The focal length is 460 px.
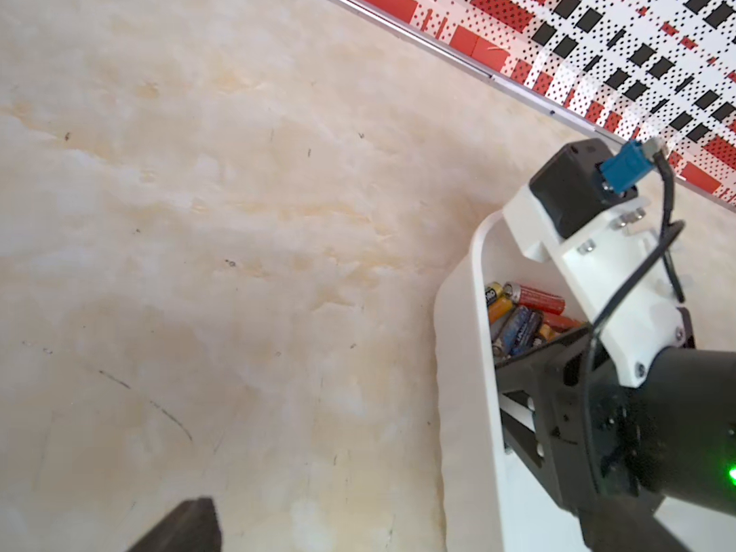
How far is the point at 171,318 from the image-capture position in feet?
0.76

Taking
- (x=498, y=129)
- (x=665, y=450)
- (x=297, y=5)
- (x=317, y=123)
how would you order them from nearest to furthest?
(x=665, y=450), (x=317, y=123), (x=297, y=5), (x=498, y=129)

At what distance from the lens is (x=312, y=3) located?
0.39 metres

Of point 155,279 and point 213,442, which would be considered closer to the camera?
point 213,442

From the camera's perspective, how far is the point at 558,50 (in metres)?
0.50

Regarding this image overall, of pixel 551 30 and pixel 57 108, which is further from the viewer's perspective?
pixel 551 30

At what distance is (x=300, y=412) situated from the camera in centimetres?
23.4

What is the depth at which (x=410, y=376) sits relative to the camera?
26.7 centimetres

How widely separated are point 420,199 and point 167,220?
17.1cm

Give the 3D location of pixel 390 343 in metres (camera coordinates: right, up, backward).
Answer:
(0.015, -0.037, -0.272)

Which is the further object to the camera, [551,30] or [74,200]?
[551,30]

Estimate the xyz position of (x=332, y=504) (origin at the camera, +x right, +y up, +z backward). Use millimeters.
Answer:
(-15, -101, -221)

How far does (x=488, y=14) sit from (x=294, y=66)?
25.0cm

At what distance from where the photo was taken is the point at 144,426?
20.6 cm

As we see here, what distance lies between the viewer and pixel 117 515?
0.621ft

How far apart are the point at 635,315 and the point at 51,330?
24.3 cm

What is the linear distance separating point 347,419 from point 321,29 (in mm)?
294

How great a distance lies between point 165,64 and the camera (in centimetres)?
29.7

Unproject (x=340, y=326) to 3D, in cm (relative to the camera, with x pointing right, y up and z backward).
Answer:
(-1.4, -2.7, -26.4)

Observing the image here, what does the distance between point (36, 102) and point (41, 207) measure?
0.06m

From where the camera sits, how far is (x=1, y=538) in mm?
175

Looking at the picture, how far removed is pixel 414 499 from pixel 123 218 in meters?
0.20

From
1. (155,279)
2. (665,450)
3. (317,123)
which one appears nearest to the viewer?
(665,450)
